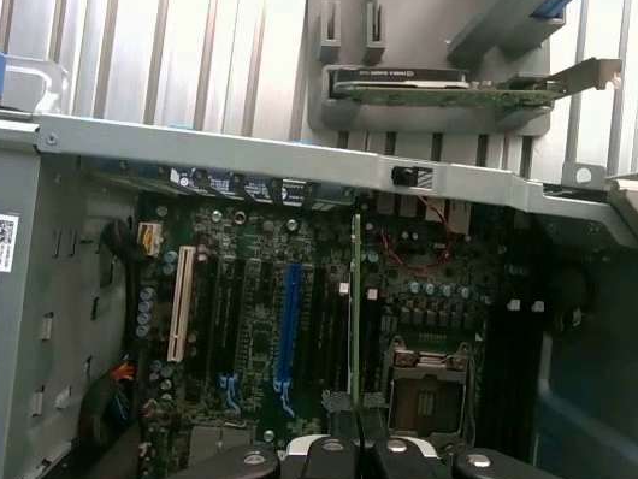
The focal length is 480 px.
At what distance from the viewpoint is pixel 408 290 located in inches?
14.82

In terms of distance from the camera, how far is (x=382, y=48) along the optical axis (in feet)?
1.21

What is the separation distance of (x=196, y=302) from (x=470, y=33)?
29.1cm

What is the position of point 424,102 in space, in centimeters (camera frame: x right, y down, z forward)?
(8.1, -10.5, 36.1)

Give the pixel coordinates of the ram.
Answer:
(355, 299)

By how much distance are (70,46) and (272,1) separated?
0.546 ft

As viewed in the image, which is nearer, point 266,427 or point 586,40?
point 266,427

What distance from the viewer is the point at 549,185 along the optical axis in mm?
247

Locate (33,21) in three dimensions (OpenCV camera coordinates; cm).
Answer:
(-22.8, -17.5, 37.6)

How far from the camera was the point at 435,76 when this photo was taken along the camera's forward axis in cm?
31.5

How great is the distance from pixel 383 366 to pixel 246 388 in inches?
4.26

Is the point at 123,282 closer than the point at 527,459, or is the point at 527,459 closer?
the point at 123,282

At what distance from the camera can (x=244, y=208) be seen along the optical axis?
0.37m

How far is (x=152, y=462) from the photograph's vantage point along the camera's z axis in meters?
0.37

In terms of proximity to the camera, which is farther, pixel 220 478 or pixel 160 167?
pixel 160 167

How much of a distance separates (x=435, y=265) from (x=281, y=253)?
0.12 meters

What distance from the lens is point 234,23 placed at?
38.5 centimetres

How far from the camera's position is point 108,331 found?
0.33m
